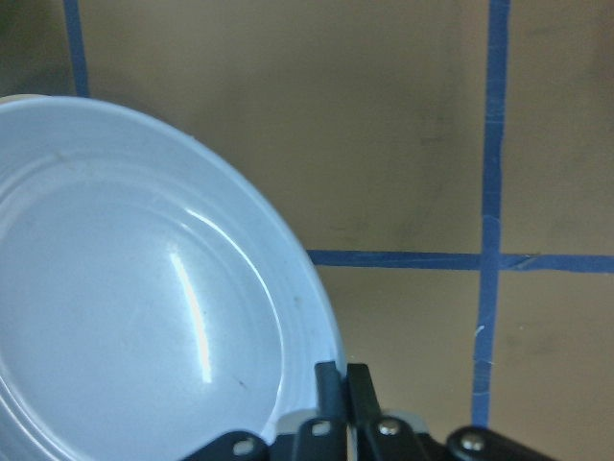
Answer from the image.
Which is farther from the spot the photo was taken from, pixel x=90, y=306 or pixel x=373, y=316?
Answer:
pixel x=373, y=316
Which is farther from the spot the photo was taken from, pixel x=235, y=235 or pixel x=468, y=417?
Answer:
pixel x=468, y=417
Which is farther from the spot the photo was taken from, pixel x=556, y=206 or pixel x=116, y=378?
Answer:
pixel x=556, y=206
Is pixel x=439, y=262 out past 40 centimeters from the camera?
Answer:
no
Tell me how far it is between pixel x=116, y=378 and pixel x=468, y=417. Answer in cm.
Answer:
20.9
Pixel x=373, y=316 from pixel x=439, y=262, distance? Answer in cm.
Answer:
5.2
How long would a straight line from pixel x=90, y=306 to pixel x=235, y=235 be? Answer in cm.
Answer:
6.7
